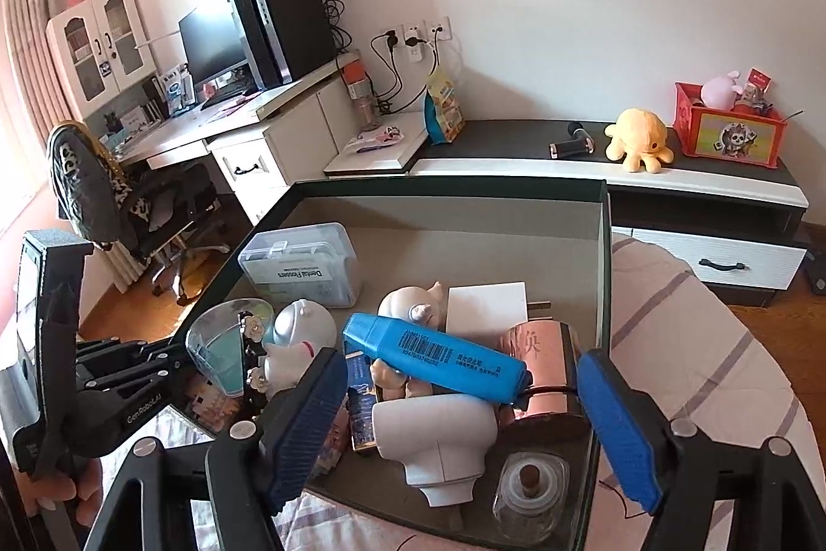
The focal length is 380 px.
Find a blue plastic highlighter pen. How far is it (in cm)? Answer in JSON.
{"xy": [431, 356], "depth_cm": 17.3}
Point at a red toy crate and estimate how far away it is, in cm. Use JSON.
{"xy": [708, 134], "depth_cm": 83.8}
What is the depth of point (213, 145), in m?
0.96
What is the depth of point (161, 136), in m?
1.17
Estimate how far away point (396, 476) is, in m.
0.18
